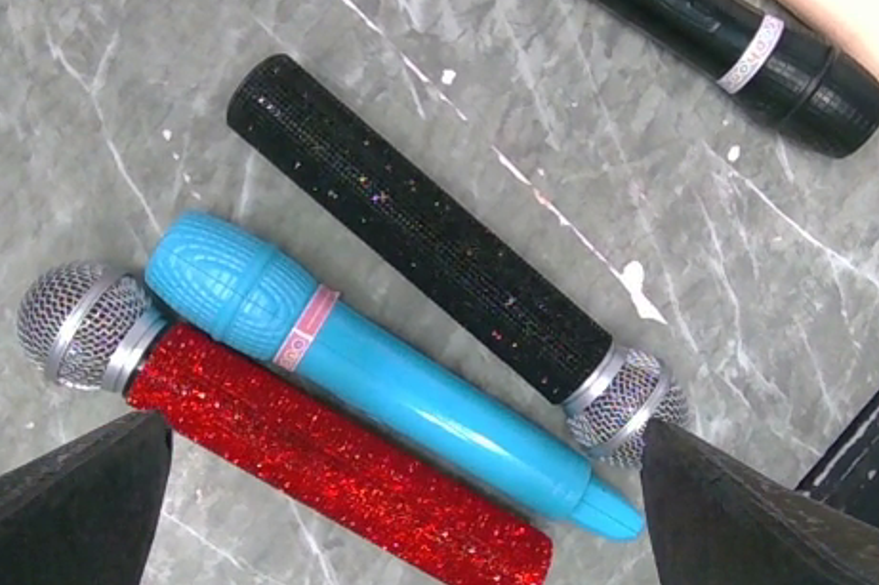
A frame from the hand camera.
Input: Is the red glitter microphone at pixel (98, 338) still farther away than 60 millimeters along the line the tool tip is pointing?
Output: yep
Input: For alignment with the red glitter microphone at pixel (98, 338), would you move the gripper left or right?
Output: left
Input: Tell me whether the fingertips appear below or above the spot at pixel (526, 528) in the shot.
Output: above
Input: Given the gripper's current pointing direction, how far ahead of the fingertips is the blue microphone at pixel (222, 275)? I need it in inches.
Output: 5.5 inches
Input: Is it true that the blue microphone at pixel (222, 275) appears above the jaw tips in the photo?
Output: yep
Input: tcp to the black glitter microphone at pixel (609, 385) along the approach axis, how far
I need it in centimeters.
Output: 11.8 centimeters
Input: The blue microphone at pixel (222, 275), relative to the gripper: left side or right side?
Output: left
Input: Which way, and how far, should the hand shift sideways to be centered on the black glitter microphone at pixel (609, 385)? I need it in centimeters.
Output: right: 7.5 centimeters
